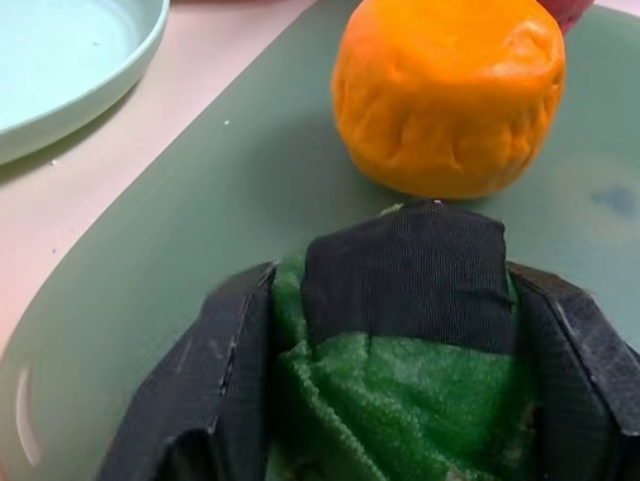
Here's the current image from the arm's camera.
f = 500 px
What's the camera depth reading for pixel x=138, y=183? Reply in plain English.
Maybe 6.6 inches.
From the camera, how far is pixel x=513, y=33? Reply in plain English.
5.1 inches or so.
Calculate the distance from pixel x=417, y=467 to pixel x=285, y=301. Reply in plain English.
Just about 1.3 inches.
Compute the depth of pixel x=441, y=295 in camera coordinates. Reply in plain English.
It's about 3.1 inches away.
what depth is pixel x=285, y=301 at
Reply in plain English.
Somewhere near 3.4 inches.
What's the range from the camera to pixel x=299, y=9? Reply in plain English.
I'd estimate 10.0 inches.
What distance is pixel x=237, y=372 from the camera at? Reply in plain English.
2.7 inches or so.
What's the depth to pixel x=417, y=467? Reply in plain English.
Depth: 2.7 inches.
